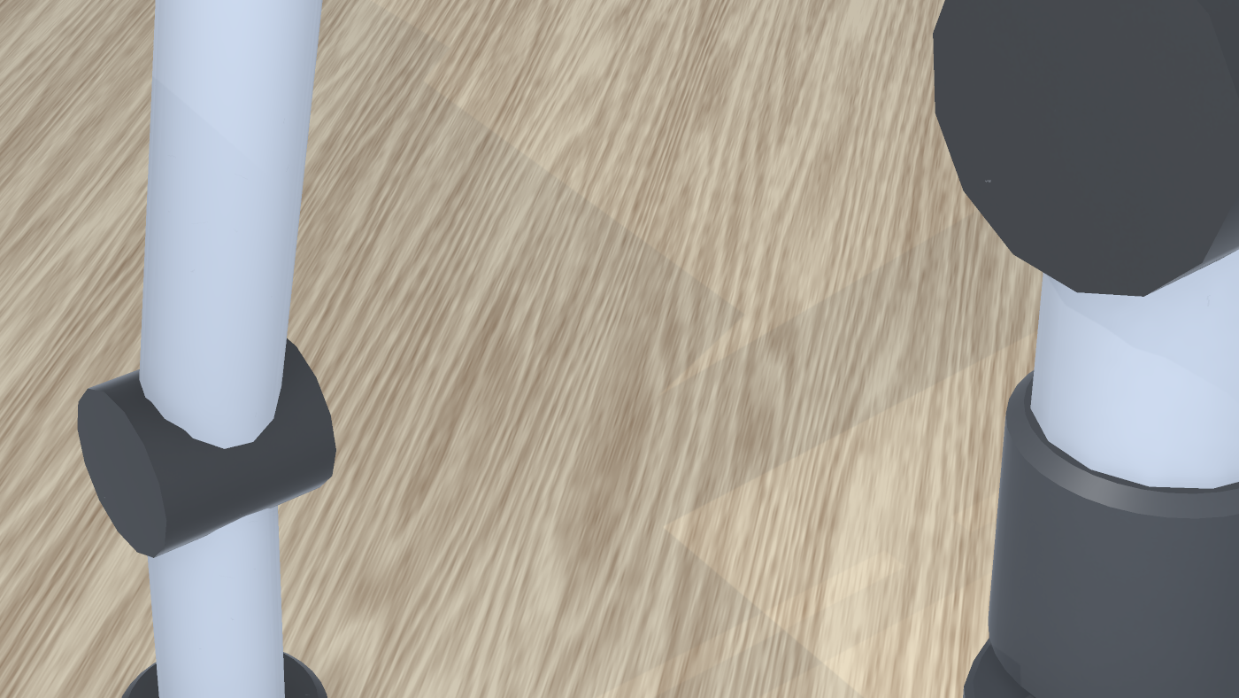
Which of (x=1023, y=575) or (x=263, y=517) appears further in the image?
(x=263, y=517)

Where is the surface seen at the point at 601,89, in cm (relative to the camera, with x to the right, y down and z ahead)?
(-1.1, -15.7, 132.6)

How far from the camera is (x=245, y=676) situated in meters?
0.798

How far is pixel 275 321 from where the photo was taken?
27.77 inches

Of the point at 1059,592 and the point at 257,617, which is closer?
the point at 1059,592

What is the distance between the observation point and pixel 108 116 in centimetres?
126.3

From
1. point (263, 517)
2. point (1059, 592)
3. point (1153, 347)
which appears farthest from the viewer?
point (263, 517)

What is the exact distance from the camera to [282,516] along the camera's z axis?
3.220ft

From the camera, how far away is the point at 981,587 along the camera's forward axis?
971mm

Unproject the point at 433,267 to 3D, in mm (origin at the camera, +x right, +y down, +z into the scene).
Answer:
(-98, -43, 1155)

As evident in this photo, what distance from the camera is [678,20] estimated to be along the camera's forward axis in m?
1.408

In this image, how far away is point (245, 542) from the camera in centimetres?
76.3

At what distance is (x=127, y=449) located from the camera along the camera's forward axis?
72.9 cm

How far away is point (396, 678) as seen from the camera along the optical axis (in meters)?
0.902

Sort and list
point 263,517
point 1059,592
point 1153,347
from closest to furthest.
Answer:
1. point 1153,347
2. point 1059,592
3. point 263,517

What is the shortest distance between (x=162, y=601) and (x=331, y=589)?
16.8 cm

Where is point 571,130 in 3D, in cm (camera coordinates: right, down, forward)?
(-2.8, -12.8, 128.3)

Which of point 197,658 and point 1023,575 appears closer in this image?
point 1023,575

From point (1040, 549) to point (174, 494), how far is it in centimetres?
39.9

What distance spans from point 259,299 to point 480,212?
0.518 meters

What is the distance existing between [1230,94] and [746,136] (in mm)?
980

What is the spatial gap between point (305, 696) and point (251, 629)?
0.064 m
